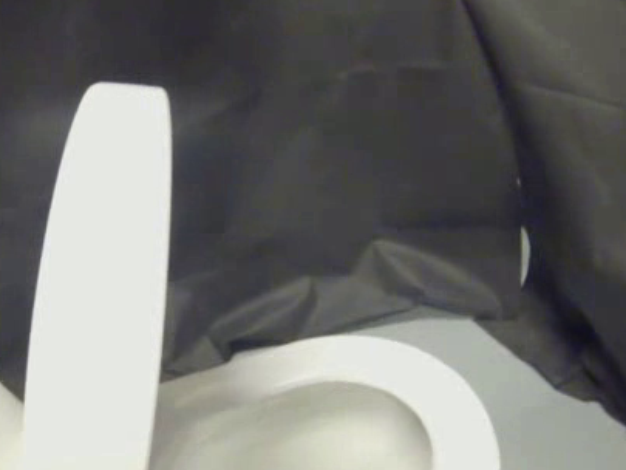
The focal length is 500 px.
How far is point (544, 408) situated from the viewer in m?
0.779

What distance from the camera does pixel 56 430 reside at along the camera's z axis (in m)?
0.110

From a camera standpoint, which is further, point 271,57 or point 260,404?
point 271,57

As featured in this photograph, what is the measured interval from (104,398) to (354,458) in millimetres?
463

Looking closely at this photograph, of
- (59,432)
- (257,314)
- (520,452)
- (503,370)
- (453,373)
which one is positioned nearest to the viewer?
(59,432)

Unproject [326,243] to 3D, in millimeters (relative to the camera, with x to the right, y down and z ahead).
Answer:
(31, 20, 1100)

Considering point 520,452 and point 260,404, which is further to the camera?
point 520,452

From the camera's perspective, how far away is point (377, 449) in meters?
0.498

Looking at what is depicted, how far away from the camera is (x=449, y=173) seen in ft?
3.424

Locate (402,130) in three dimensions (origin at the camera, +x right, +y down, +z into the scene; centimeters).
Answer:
(19.3, -24.0, 98.4)

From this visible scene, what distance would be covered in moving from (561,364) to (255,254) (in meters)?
0.737

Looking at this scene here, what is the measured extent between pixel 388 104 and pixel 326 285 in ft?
1.618

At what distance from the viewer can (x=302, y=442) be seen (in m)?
0.523

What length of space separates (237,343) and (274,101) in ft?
2.037

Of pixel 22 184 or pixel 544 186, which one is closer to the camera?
pixel 22 184

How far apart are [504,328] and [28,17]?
1.156 metres

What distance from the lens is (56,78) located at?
705mm

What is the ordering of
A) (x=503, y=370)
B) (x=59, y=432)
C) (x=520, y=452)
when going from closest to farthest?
(x=59, y=432), (x=520, y=452), (x=503, y=370)

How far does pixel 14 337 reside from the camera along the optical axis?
0.924m

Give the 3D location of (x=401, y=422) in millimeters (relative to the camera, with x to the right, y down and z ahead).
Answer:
(105, 215, 485)

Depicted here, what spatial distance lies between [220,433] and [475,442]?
28.0 centimetres

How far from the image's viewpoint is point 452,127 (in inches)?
38.87

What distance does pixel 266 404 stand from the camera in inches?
20.49
